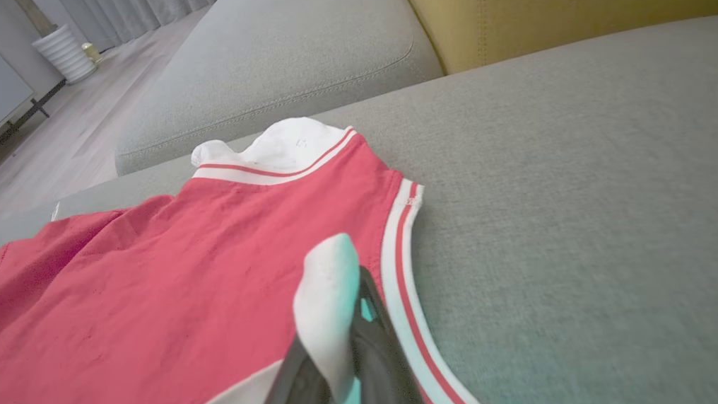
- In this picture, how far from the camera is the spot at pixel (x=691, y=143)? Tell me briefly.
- Relative to the camera, the spot at pixel (x=691, y=143) sits at a depth of 0.203 m.
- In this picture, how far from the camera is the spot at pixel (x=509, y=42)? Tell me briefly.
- Relative to the camera, the spot at pixel (x=509, y=42) sits at a depth of 0.438 m.
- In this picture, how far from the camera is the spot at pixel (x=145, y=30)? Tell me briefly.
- Relative to the camera, the spot at pixel (x=145, y=30) sits at a depth of 3.460 m.
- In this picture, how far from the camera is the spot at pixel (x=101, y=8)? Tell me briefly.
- Relative to the camera, the spot at pixel (x=101, y=8) sits at a depth of 3.303 m.
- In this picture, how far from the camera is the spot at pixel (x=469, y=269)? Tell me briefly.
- Relative to the camera, the spot at pixel (x=469, y=269) sits at a depth of 0.177 m.
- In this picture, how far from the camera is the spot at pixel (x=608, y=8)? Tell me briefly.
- Relative to the camera, the spot at pixel (x=608, y=8) sits at a depth of 0.406 m.
